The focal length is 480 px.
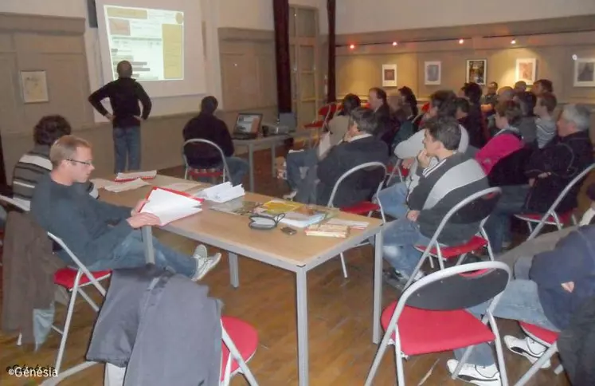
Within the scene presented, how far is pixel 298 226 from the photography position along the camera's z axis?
7.50 ft

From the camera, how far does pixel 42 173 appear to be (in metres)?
2.89

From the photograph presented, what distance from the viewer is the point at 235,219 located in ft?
7.93

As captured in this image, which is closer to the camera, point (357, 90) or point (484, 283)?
point (484, 283)

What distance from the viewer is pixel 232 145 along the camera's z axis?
5.02 m

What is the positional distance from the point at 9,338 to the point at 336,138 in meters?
3.40

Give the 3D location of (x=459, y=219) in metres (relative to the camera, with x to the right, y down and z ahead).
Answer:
(0.88, 0.14, 2.60)

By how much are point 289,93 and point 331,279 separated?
20.8 ft

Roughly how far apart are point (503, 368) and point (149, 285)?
1.38 meters

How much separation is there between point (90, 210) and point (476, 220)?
2.05m

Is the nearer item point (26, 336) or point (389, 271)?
point (26, 336)

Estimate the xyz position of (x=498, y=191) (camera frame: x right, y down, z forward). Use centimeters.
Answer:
(108, -1, 257)

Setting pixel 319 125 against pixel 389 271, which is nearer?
pixel 389 271

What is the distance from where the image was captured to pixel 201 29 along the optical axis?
24.5 ft

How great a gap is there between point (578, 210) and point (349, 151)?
2.72 m

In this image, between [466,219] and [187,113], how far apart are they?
5790 mm

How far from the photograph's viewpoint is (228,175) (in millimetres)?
4906

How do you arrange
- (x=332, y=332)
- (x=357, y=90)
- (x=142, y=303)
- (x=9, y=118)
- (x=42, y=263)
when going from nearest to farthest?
(x=142, y=303), (x=42, y=263), (x=332, y=332), (x=9, y=118), (x=357, y=90)

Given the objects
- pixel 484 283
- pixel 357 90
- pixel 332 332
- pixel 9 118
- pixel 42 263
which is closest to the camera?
pixel 484 283

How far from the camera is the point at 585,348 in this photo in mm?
1506

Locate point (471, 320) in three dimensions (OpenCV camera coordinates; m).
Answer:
(0.69, 0.51, 1.90)

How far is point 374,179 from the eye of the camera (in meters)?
3.32

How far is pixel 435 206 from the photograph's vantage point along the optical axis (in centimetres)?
267
